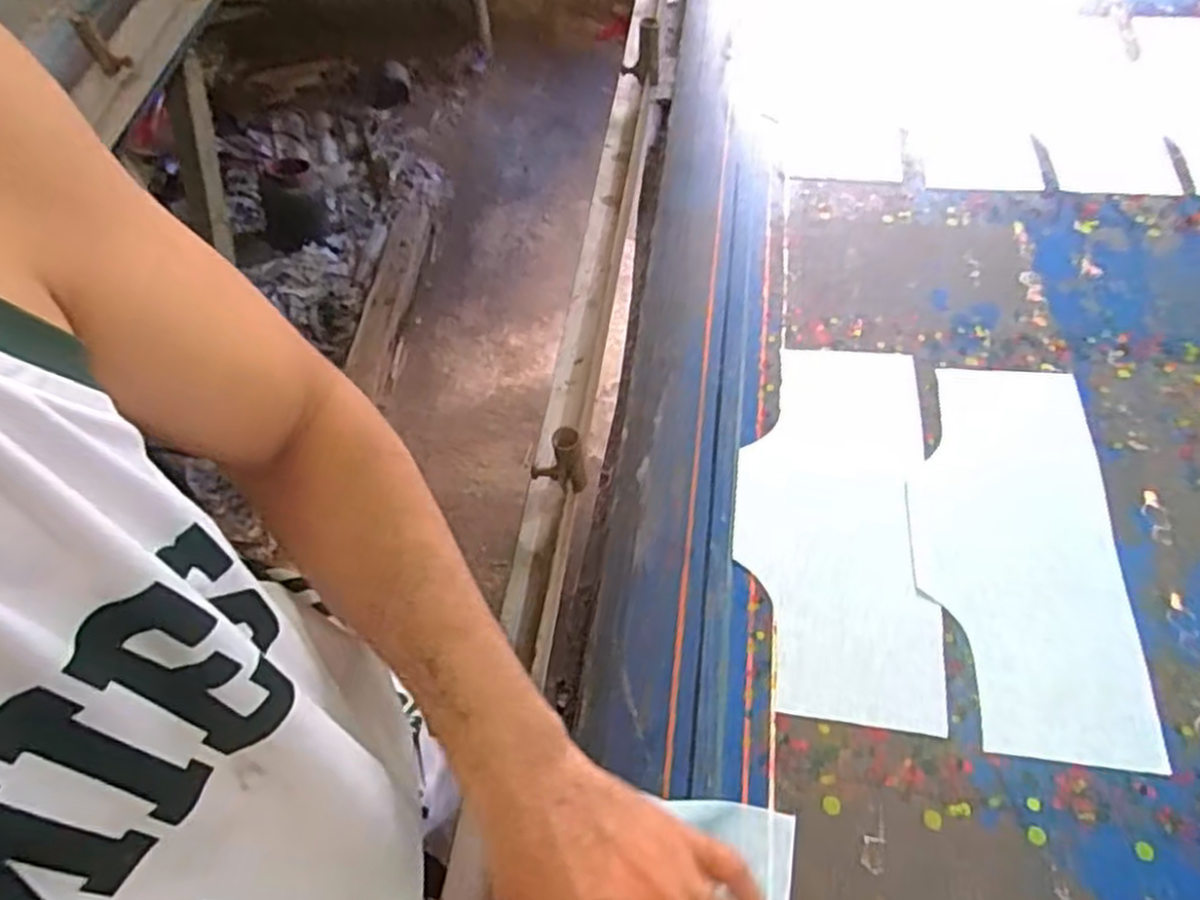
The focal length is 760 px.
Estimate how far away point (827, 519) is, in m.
0.54
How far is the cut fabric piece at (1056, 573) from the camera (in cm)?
52.4
